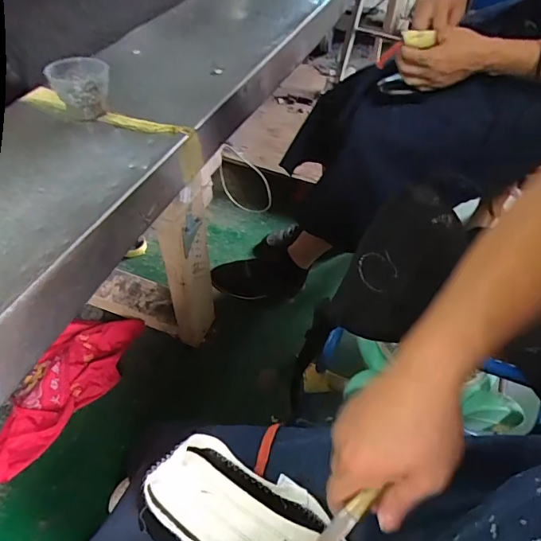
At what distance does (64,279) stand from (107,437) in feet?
2.443

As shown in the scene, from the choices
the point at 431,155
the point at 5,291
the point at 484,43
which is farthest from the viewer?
the point at 431,155

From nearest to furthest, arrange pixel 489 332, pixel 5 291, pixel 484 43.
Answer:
1. pixel 489 332
2. pixel 5 291
3. pixel 484 43

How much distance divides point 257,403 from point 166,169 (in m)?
0.772

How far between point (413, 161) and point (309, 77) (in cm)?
111.0

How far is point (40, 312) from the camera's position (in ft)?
1.173

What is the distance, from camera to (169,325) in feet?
3.522

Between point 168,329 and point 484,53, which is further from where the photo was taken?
point 168,329

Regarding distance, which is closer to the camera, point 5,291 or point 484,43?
point 5,291

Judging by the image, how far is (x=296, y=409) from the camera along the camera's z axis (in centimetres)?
104.5

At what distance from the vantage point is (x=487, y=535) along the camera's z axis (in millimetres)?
304

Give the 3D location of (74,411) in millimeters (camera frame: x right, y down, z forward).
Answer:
(-438, 315, 1006)

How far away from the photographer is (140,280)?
114.8 centimetres

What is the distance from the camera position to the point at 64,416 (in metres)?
0.993

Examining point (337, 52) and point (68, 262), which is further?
point (337, 52)

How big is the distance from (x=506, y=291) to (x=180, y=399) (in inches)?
36.17

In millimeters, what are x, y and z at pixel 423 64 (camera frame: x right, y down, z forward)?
(262, -351, 770)

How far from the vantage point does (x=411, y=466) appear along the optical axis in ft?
0.950

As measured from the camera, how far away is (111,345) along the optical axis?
1073 millimetres

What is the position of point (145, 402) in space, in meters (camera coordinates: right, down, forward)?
(-0.296, 0.311, 1.065)

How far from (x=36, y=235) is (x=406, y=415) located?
333 millimetres

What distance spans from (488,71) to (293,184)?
2.337 ft

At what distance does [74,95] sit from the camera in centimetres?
50.1
